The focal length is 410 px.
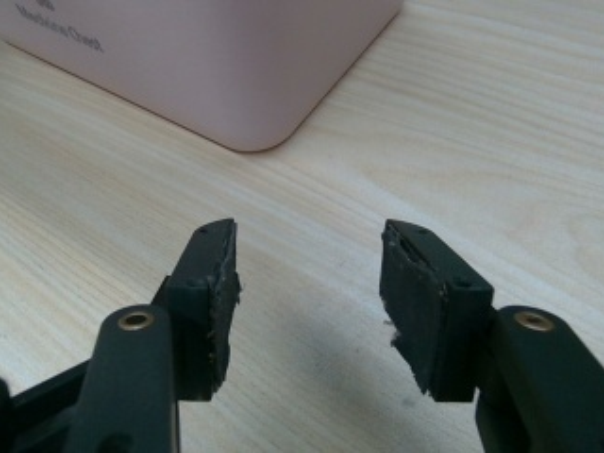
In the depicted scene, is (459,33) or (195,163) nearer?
(195,163)

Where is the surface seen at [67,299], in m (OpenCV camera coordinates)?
(-0.084, 0.026, 0.141)

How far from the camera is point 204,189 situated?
16.5cm

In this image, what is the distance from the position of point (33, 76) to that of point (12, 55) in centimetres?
2.8

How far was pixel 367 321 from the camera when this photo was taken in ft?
0.45

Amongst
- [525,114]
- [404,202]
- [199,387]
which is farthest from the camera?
[525,114]

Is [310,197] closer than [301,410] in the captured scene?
No

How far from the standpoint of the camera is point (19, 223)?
158mm

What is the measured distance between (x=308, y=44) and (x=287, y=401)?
12.6 cm

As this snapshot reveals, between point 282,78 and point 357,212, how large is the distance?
0.188 feet

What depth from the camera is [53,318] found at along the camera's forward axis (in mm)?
137

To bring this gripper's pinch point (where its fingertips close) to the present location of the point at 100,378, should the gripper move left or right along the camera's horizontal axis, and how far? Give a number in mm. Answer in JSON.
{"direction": "left", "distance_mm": 29}

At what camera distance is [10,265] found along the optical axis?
14.9cm

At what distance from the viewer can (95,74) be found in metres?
0.19

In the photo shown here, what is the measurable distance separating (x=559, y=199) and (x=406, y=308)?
0.346 feet

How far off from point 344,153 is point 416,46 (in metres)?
0.08

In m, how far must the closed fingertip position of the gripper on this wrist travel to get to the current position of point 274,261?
0.04

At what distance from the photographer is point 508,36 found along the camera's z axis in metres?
0.21

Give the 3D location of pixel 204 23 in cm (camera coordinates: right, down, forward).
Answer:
(-3.0, -6.2, 12.4)

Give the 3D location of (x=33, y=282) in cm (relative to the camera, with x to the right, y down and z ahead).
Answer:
(-9.9, 2.1, 14.5)

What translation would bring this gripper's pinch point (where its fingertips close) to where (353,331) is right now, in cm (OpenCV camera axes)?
(1.5, 2.7, 2.1)

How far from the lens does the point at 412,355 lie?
0.09m

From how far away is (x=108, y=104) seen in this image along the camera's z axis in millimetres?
194

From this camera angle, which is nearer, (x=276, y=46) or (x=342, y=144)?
(x=276, y=46)

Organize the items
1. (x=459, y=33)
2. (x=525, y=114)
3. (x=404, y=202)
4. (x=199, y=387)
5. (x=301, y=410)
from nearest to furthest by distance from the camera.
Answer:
(x=199, y=387) → (x=301, y=410) → (x=404, y=202) → (x=525, y=114) → (x=459, y=33)

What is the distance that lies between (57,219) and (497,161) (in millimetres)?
179

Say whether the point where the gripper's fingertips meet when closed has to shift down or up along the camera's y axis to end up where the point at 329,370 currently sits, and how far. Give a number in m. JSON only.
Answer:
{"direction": "down", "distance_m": 0.038}
